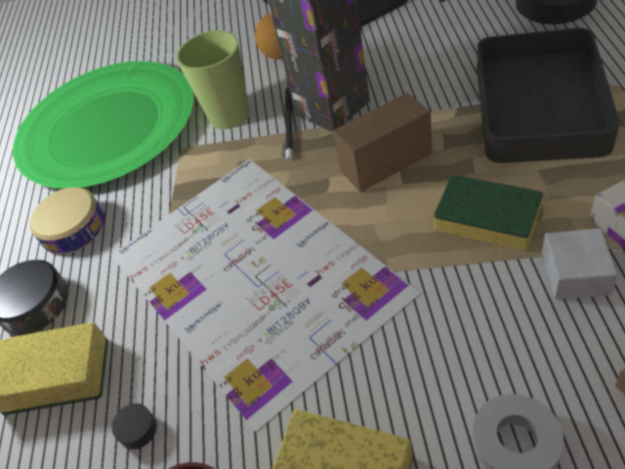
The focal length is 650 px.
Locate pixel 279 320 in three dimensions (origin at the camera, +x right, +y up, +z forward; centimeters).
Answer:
(-3.3, -8.8, 65.7)

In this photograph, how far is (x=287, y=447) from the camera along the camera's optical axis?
531mm

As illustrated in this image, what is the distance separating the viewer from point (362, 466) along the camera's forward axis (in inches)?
20.12

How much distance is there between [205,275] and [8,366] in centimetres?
22.0

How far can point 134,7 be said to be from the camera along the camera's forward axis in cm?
113.2

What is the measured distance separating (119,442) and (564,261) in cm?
44.2

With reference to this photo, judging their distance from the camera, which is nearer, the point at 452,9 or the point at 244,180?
the point at 244,180

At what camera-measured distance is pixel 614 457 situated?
0.524m

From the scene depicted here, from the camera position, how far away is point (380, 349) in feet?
2.030

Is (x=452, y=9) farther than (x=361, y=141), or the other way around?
(x=452, y=9)

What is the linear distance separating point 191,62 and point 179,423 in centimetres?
46.8

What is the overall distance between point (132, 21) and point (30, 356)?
67.7 centimetres

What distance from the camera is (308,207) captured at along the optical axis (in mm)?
750

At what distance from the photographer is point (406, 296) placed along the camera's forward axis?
650 millimetres

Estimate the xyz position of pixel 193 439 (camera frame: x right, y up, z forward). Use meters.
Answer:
(-0.109, -0.188, 0.591)

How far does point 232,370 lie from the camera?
24.76 inches

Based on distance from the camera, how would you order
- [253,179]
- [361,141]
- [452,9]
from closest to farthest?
[361,141] < [253,179] < [452,9]
